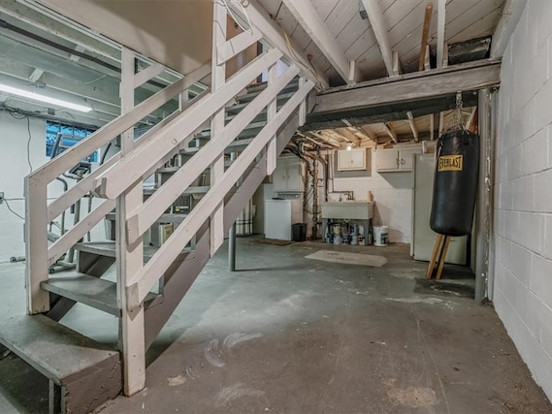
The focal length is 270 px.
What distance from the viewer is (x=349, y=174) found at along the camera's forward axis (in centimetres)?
748

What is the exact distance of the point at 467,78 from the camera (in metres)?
2.67

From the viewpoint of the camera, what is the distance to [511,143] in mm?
2128

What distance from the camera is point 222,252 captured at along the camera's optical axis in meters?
5.45

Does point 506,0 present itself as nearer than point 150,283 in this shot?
No

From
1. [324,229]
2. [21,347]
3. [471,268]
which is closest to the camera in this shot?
[21,347]

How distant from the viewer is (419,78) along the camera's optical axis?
2.85m

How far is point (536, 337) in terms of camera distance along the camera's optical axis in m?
1.56

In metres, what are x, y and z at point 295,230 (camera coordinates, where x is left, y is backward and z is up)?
(-0.49, -7.10, -0.60)

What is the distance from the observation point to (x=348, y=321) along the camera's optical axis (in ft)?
7.62

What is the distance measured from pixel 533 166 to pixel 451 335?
4.22ft

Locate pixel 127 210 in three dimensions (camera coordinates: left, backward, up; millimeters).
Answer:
(694, -1262, -18)

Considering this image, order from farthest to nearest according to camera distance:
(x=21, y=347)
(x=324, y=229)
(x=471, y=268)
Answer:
1. (x=324, y=229)
2. (x=471, y=268)
3. (x=21, y=347)

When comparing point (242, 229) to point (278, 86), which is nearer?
point (278, 86)

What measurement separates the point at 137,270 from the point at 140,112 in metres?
1.54

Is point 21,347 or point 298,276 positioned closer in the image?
point 21,347

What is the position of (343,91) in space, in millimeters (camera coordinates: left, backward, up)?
(-778, -3189, 1330)

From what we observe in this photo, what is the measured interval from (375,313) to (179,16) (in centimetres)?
351

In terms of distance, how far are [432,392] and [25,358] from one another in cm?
202

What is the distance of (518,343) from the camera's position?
6.11ft

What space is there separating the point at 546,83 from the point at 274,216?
6.13 m

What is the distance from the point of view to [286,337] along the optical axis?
6.61 feet

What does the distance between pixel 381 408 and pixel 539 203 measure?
140 cm
